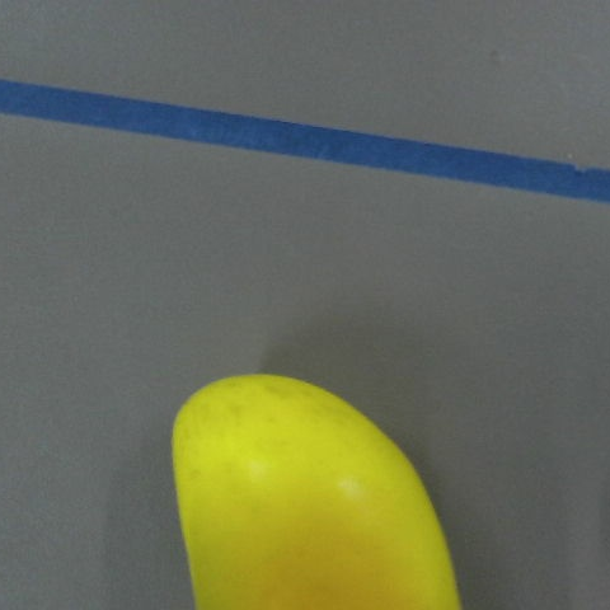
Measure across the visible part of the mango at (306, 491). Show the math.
True size ≈ 6.3 cm
Edges: (177, 491), (425, 491)
Apparent size = 425 − 177 = 248 px
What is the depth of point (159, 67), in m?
0.17
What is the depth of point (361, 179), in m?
0.17
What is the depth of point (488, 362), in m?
0.17
